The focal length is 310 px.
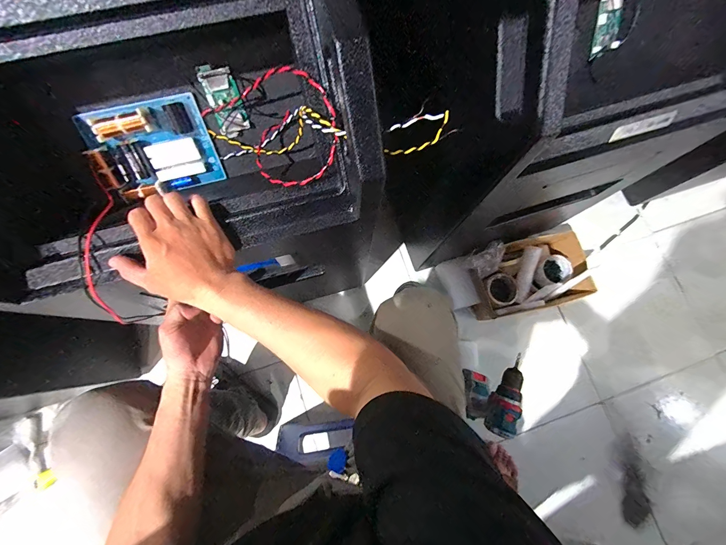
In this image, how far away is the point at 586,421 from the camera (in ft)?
2.90

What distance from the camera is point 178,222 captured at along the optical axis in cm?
34.0

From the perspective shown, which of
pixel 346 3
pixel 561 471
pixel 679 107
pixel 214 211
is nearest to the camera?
pixel 346 3

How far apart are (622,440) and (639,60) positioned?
0.91m

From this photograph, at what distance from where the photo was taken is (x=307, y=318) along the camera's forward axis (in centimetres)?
34.6

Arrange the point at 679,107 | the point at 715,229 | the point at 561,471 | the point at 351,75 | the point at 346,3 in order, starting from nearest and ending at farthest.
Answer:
the point at 351,75
the point at 346,3
the point at 679,107
the point at 561,471
the point at 715,229

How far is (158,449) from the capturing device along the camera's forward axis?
0.37 meters

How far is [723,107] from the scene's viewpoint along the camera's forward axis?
45.6cm

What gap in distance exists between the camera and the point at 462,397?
44.0cm

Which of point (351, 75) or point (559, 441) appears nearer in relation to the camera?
point (351, 75)

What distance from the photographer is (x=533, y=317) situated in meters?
0.90

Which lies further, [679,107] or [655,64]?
[655,64]

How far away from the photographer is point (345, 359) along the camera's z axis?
31.7 centimetres

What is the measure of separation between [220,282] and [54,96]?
27.2 centimetres

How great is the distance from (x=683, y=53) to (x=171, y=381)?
884 mm

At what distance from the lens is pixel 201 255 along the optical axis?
34.7 centimetres

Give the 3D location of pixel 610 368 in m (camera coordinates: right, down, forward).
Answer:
(0.759, 0.294, 0.962)

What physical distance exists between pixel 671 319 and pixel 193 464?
4.354ft

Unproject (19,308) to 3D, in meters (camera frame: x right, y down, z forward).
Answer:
(-0.398, 0.042, 0.363)

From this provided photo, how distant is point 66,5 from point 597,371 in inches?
51.37

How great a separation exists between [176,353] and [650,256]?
1.31 m

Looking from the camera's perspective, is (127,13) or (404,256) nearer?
(127,13)

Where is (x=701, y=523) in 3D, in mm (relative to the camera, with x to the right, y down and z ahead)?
(1006, 746, 931)
